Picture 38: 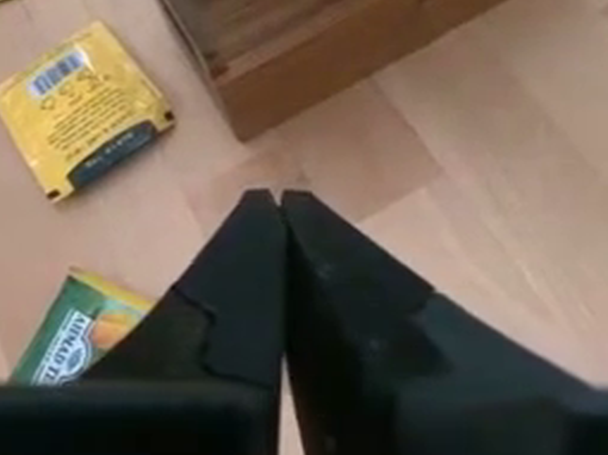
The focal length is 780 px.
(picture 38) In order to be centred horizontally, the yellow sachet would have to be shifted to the right.
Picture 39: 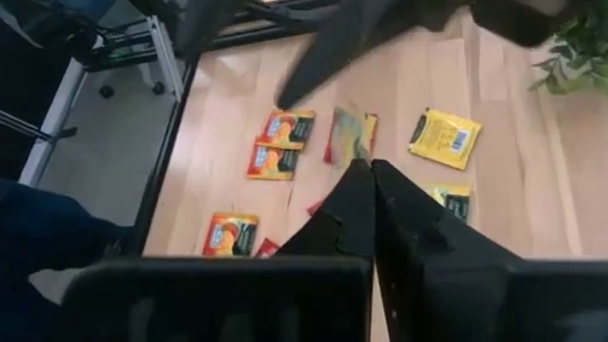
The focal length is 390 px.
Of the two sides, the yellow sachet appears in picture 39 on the right.
